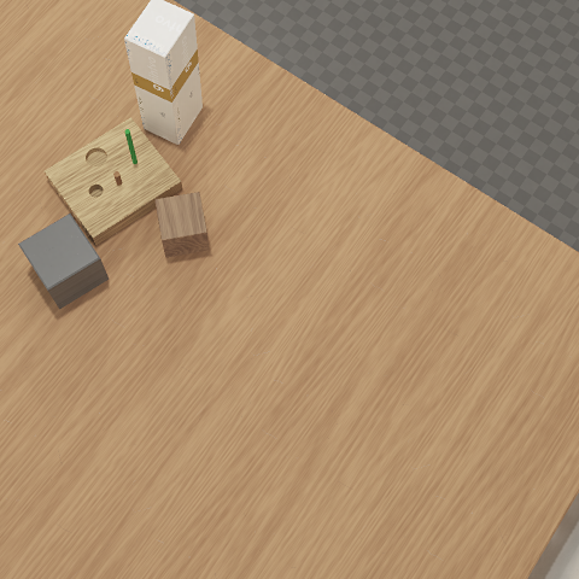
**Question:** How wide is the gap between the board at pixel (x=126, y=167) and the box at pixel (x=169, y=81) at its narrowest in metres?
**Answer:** 0.007 m

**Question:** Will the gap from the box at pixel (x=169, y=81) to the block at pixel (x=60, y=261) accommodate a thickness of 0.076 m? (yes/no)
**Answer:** yes

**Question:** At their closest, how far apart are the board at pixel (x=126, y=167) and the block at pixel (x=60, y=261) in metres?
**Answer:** 0.006 m

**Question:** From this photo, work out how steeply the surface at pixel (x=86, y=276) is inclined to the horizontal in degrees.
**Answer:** 90 deg

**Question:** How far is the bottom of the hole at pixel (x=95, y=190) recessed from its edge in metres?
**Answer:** 0.010 m

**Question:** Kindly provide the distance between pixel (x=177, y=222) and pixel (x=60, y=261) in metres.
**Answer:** 0.105 m

